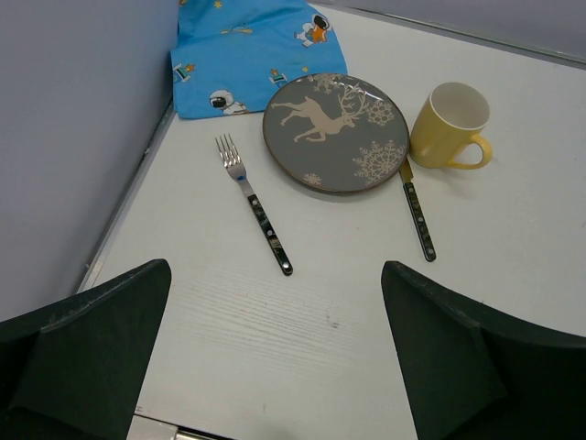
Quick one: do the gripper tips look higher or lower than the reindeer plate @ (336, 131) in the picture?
lower
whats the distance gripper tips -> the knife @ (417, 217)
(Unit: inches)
about 14.7 inches
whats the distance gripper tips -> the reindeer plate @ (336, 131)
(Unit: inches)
about 16.4 inches
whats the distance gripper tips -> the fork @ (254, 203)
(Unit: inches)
about 12.8 inches
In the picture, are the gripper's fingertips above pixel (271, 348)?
yes
